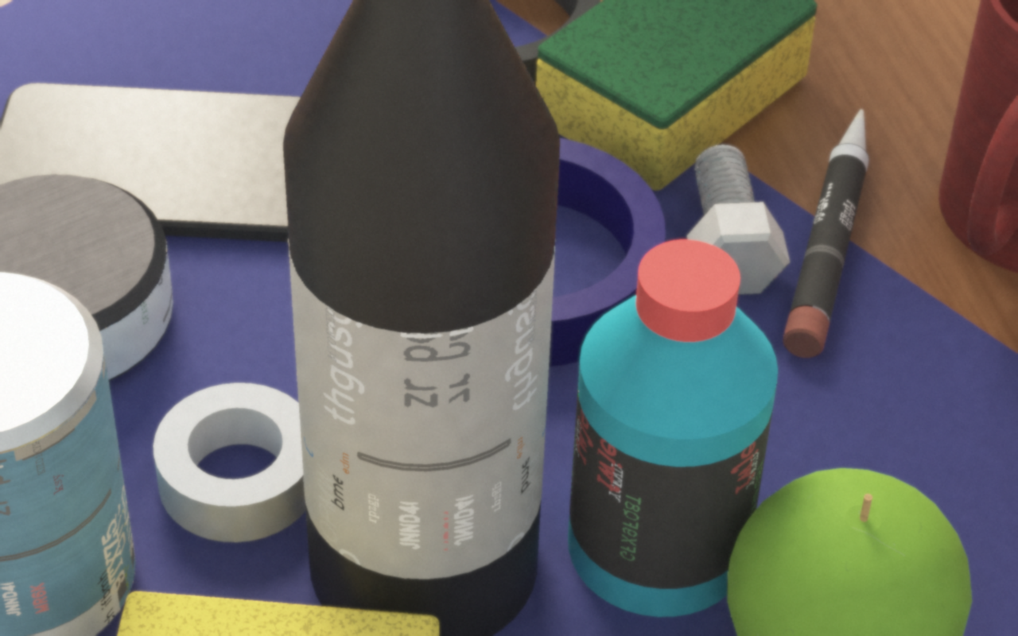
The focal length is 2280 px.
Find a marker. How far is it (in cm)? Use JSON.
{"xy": [828, 245], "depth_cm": 84.5}
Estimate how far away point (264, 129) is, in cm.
89.2
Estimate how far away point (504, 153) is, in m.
0.597
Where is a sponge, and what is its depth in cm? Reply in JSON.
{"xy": [671, 75], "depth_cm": 87.4}
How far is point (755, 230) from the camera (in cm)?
82.6
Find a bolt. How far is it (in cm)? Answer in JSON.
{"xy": [737, 219], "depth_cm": 83.0}
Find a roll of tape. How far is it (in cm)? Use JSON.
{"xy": [231, 498], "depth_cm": 74.9}
